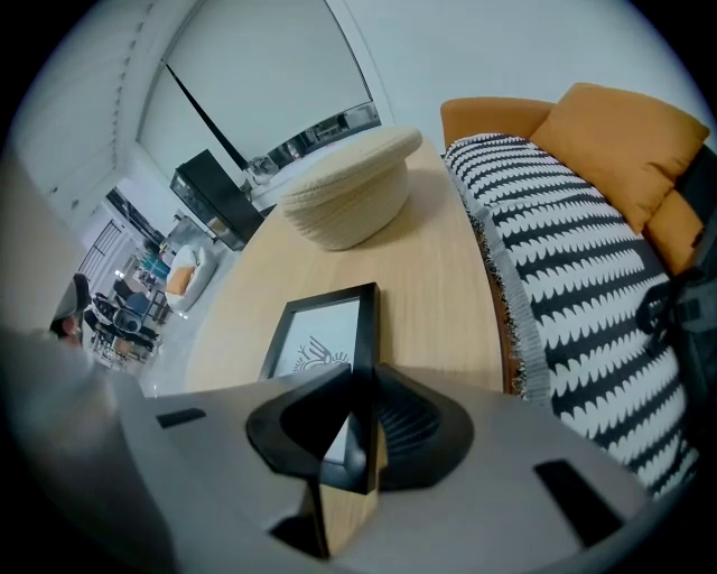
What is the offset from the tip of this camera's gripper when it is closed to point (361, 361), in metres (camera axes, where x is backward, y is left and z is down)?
(-0.009, -0.006, 0.002)

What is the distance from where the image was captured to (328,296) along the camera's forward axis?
15.4 cm

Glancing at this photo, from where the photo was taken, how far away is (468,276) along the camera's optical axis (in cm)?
14.2

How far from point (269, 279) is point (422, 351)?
25.1cm

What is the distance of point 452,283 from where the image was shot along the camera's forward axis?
14.5cm

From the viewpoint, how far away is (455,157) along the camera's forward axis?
1.549ft

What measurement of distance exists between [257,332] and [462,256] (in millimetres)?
266

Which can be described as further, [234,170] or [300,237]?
[234,170]

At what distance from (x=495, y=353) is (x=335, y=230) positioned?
19.8 cm

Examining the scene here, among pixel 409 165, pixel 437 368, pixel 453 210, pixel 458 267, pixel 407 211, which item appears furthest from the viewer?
pixel 409 165

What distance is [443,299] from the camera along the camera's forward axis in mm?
140

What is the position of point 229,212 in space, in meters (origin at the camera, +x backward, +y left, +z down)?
(-1.341, 1.324, -0.716)

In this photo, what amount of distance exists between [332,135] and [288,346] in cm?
200.8

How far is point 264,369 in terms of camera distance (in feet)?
0.438

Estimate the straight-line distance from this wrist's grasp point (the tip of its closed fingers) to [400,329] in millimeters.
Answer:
54

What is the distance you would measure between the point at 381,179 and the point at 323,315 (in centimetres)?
14.8

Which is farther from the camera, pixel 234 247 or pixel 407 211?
pixel 234 247

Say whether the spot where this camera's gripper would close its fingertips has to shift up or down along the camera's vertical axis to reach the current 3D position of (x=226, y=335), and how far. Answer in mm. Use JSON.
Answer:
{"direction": "down", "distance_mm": 30}

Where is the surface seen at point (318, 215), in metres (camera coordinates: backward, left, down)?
(-0.172, 0.048, -0.074)

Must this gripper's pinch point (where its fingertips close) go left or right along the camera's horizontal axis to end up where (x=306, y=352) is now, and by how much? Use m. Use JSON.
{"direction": "left", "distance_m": 0.040}

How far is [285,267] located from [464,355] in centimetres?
26.5

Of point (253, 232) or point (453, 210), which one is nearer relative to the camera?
point (453, 210)

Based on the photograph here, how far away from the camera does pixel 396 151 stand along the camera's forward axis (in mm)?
142

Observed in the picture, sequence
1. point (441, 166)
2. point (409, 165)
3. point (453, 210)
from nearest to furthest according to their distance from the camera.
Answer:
1. point (453, 210)
2. point (441, 166)
3. point (409, 165)

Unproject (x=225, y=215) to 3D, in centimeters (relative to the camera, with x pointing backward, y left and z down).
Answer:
(-131.5, 133.8, -67.3)

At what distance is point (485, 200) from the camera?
30.9cm

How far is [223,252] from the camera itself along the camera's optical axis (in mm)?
2006
